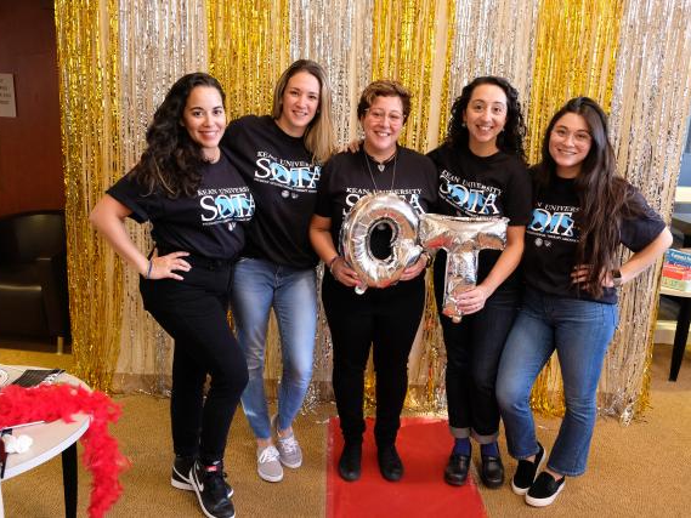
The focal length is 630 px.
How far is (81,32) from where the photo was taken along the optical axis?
2723 millimetres

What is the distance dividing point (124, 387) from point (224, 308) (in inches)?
51.9

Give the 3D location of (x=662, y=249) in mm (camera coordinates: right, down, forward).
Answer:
(1063, -33, 2116)

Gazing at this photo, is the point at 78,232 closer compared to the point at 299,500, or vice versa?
the point at 299,500

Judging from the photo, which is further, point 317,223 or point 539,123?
point 539,123

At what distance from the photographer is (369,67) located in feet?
9.01

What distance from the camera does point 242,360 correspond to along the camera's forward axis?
210 centimetres

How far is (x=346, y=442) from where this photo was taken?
2.45m

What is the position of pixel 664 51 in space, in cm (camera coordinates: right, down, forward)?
(137, -89, 270)

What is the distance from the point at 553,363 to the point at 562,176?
1.29m

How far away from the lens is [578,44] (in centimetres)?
271

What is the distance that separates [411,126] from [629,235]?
109 cm

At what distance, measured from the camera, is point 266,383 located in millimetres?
3148

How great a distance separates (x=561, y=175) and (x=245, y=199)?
3.44 ft

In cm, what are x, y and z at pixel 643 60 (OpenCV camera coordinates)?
(128, -86, 271)

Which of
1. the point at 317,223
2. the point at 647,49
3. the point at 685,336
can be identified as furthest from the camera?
the point at 685,336

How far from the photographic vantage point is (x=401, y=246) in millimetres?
2051

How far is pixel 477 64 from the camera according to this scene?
108 inches

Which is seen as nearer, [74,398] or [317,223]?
[74,398]

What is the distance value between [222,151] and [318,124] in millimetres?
337

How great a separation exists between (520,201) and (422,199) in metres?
0.32

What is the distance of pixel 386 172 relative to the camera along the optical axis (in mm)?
2108

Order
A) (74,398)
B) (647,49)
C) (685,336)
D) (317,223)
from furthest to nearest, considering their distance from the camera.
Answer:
(685,336) → (647,49) → (317,223) → (74,398)
